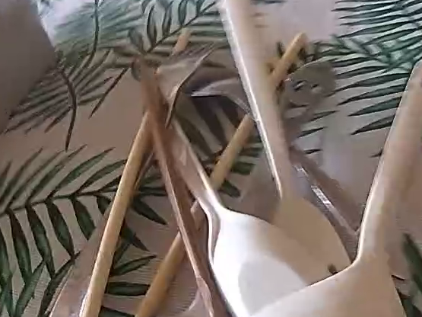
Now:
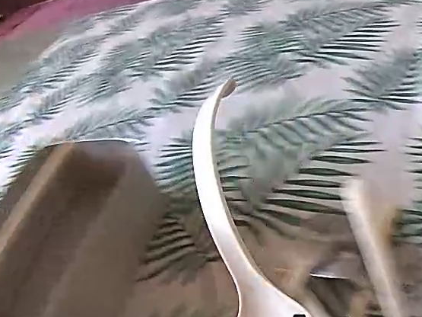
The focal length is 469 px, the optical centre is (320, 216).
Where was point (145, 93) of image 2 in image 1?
out of view
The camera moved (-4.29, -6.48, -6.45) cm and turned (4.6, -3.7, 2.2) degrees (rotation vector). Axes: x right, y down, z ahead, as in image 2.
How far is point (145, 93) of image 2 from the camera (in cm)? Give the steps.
Same point in image 1: out of view, so can't triangulate
Depth by eye ≈ 46.2 cm
